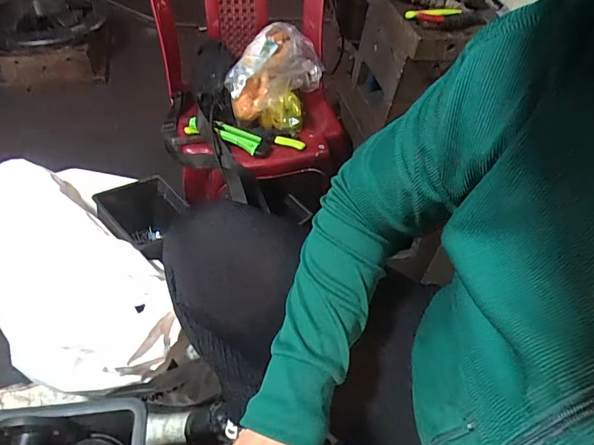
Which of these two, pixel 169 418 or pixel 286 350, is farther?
pixel 169 418

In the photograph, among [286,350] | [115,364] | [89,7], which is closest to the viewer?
[286,350]

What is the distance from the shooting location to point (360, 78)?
2.804 feet

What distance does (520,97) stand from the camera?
22.9cm

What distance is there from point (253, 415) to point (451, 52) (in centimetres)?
57.0

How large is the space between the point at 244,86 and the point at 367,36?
0.24m

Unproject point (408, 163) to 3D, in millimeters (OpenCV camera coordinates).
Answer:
(88, -47, 339)

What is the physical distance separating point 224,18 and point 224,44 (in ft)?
0.24

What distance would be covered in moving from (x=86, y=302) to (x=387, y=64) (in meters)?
0.62

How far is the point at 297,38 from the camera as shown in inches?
32.77

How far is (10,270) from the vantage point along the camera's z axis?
2.081ft

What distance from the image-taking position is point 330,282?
1.283 ft

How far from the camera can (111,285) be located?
0.61 meters

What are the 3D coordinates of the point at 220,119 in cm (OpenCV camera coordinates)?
(-13.5, -18.1, 75.4)

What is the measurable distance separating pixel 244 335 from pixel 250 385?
0.235ft

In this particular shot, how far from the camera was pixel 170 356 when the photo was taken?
59.4 centimetres

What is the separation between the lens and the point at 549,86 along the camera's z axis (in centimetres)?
21.6

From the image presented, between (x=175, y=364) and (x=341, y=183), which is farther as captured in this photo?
(x=175, y=364)

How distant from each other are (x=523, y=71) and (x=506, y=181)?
0.193 feet

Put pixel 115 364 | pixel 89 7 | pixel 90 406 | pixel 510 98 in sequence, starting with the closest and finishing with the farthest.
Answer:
pixel 510 98, pixel 90 406, pixel 115 364, pixel 89 7

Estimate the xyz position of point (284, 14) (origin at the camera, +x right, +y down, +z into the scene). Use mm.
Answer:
(-58, -924, 1914)

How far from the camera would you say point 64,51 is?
1.29 m

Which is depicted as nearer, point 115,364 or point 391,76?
point 115,364
